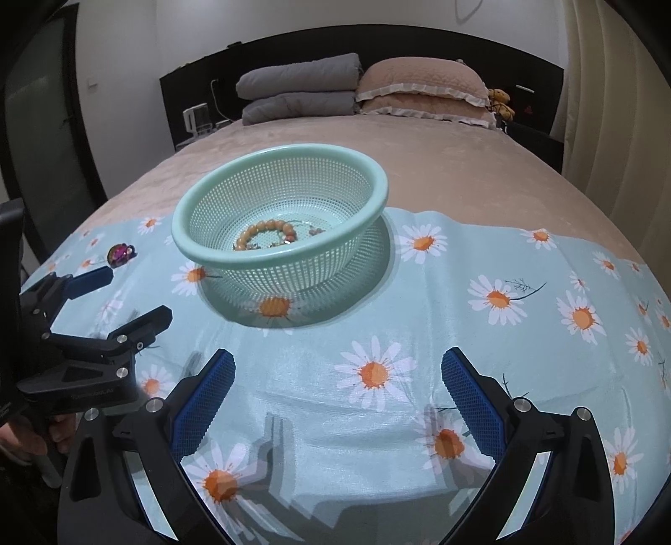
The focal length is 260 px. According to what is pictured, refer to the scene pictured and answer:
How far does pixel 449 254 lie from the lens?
236 millimetres

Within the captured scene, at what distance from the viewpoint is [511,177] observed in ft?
1.395

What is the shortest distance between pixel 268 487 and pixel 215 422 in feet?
0.199

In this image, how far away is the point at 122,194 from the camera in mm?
586

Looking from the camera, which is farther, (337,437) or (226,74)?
(226,74)

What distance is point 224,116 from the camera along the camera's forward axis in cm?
149.2

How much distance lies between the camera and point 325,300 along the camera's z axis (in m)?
0.222

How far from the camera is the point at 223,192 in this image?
27.9 centimetres

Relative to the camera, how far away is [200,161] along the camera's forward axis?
652 mm

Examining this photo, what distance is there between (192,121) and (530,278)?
73.92 inches

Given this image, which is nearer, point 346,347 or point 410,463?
point 410,463

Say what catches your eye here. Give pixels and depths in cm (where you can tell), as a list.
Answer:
- dark headboard (524, 55)
- small stuffed toy (499, 103): 100.2 cm
- orange bead bracelet (269, 226)

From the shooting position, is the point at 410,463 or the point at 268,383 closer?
the point at 410,463

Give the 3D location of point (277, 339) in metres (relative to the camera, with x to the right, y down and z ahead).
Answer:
(-0.044, 0.047, 0.196)

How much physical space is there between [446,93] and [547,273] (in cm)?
111.6

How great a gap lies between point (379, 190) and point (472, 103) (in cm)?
115.1

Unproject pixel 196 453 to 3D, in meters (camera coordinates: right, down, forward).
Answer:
(-0.095, 0.121, 0.130)

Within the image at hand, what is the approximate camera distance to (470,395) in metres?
0.080
